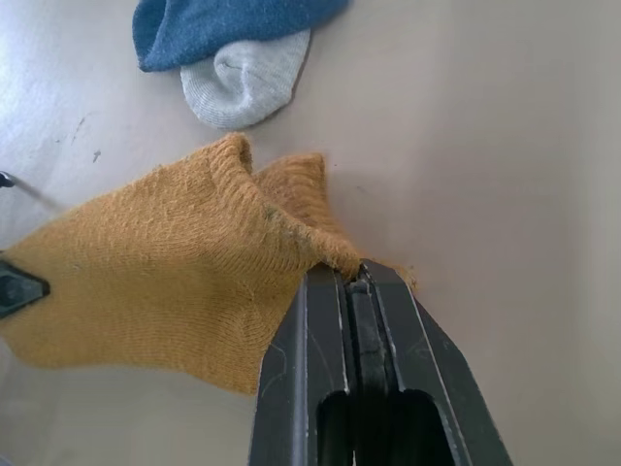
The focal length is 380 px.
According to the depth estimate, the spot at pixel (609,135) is 4.8 in from the camera.
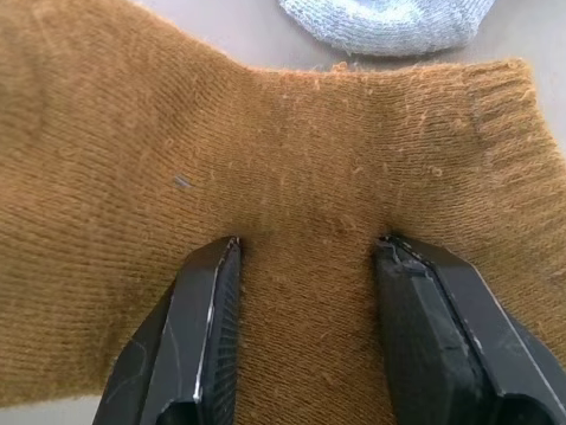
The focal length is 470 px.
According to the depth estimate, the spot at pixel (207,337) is 2.6 in from the camera.
